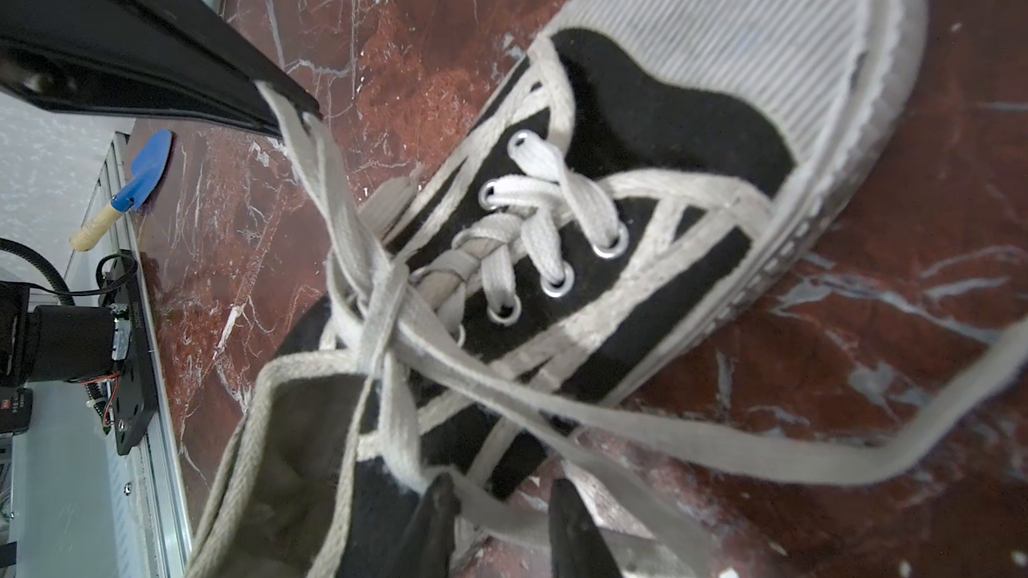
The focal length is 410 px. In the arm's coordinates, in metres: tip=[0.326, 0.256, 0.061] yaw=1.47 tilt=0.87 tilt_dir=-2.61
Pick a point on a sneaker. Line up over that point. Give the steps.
Sneaker: pixel (675, 141)
Where the gripper would land: (497, 493)
Error right in the image ≈ 0.043 m
Error up in the image ≈ 0.074 m
Image right, in the arm's axes = (cos(yaw), sin(yaw)) = (cos(1.47), sin(1.47)) = (0.101, 0.995)
Image up, in the arm's axes = (-sin(yaw), cos(yaw)) = (-0.995, 0.101)
Move = error right × image right + error up × image up = 0.043 × (0.101, 0.995) + 0.074 × (-0.995, 0.101) = (-0.069, 0.050) m
Target = tip + move = (0.326, 0.256) + (-0.069, 0.050) = (0.257, 0.306) m
Length of the move = √((-0.069)² + 0.050²) = 0.085 m
Already lined up (within 0.02 m)? 0.085 ≥ 0.02, so no
